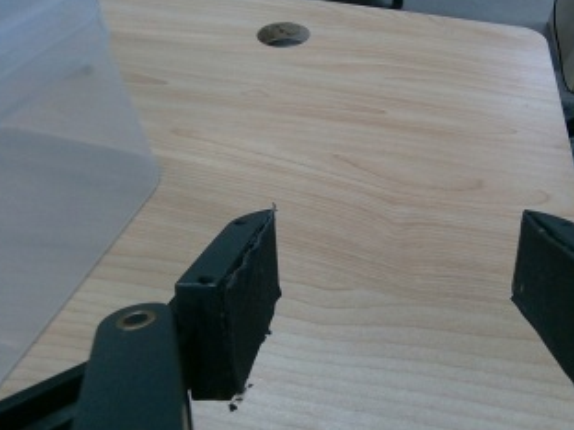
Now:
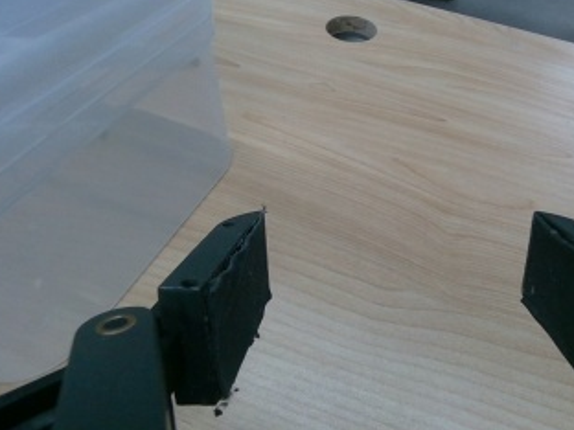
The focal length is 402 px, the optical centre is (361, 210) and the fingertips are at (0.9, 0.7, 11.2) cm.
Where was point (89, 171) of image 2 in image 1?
out of view
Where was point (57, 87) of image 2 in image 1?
out of view
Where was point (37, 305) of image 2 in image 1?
out of view
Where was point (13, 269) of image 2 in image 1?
out of view
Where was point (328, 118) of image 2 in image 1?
[263, 123]
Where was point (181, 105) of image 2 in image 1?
[79, 120]
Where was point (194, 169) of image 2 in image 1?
[112, 190]
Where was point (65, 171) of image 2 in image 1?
out of view
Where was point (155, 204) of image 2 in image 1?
[66, 231]
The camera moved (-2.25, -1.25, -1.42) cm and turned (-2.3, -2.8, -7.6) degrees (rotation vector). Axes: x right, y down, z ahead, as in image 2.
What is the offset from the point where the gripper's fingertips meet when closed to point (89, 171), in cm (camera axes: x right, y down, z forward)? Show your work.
In image 1: out of view, so can't triangulate
Estimated depth ≈ 16.1 cm
Right of the camera = (x - centre x) · depth / focal length = (89 - 361) · 16.1 / 402 = -10.9 cm
Down from the camera = (y - centre y) · depth / focal length = (171 - 210) · 16.1 / 402 = -1.6 cm
From the fingertips = (right, down, depth) - fingertips = (-10.9, -1.6, 16.1) - (0.9, 0.7, 11.2) = (-11.8, -2.3, 4.9) cm
Would the fingertips close on that exact spot? no
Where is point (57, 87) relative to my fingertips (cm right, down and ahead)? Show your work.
In image 1: out of view, so can't triangulate
Estimated depth ≈ 13.3 cm
Right of the camera ≈ -10.2 cm
Down from the camera ≈ -4.2 cm
From the fingertips = (right, down, depth) - fingertips = (-10.2, -4.2, 13.3) - (0.9, 0.7, 11.2) = (-11.1, -4.9, 2.1) cm
Would the fingertips close on that exact spot? no
